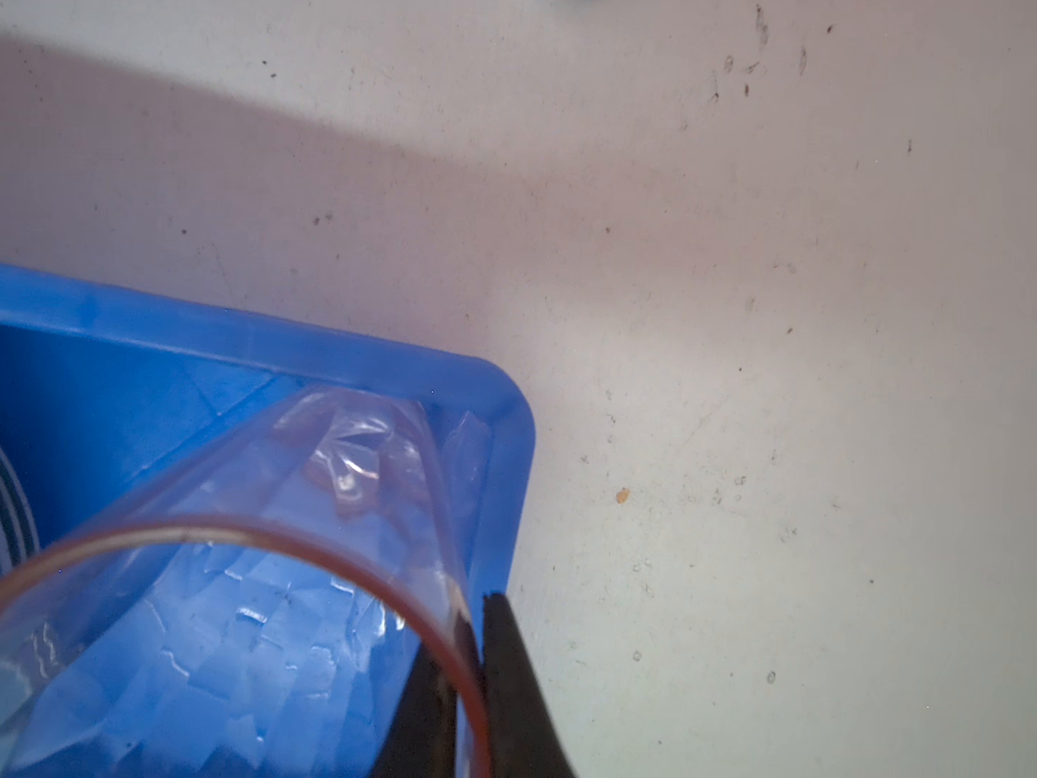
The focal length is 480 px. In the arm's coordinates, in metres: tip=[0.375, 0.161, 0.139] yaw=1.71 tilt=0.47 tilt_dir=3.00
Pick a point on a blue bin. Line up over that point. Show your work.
Blue bin: pixel (257, 336)
Going straight down, the gripper lands at: (450, 552)
Error right in the image ~ -0.046 m
Error up in the image ~ 0.053 m
Image right, in the arm's axes = (cos(yaw), sin(yaw)) = (cos(1.71), sin(1.71)) = (-0.139, 0.990)
Image up, in the arm's axes = (-sin(yaw), cos(yaw)) = (-0.990, -0.139)
Move = error right * image right + error up * image up = -0.046 * (-0.139, 0.990) + 0.053 * (-0.990, -0.139) = (-0.046, -0.053) m
New position = tip + move = (0.375, 0.161) + (-0.046, -0.053) = (0.329, 0.108) m
Distance to move = sqrt((-0.046)**2 + (-0.053)**2) = 0.070 m
Lined up before the move (within 0.02 m)? 0.070 >= 0.02, so no
